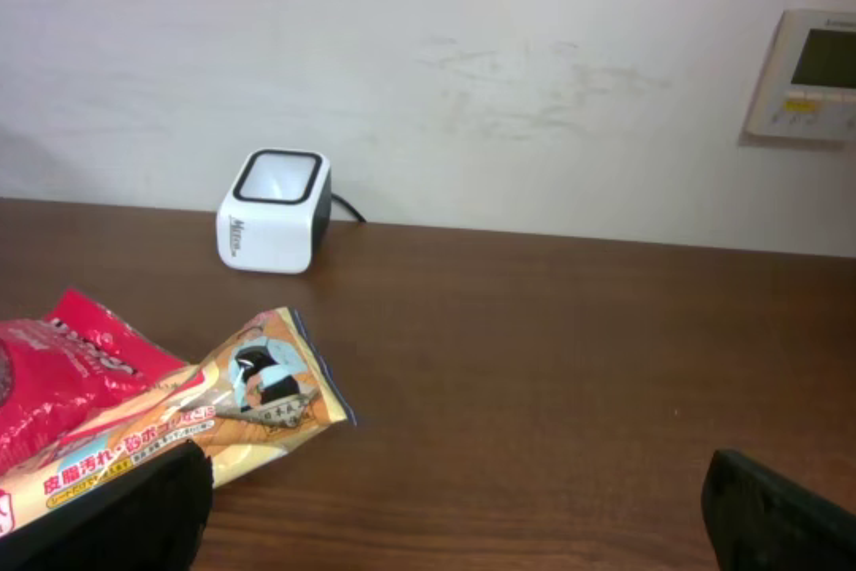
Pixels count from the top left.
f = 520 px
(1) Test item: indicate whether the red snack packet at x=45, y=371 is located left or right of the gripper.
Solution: Left
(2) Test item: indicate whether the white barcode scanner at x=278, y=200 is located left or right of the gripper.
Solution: Left
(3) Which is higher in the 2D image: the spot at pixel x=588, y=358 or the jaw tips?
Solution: The spot at pixel x=588, y=358
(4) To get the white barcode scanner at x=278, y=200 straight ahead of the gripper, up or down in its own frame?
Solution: Down
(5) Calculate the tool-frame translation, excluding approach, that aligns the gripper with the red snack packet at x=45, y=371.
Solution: Left: 22.6 centimetres, down: 8.9 centimetres
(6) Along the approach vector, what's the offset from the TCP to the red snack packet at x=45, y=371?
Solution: 16.1 centimetres
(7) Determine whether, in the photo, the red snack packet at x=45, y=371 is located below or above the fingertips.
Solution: Above
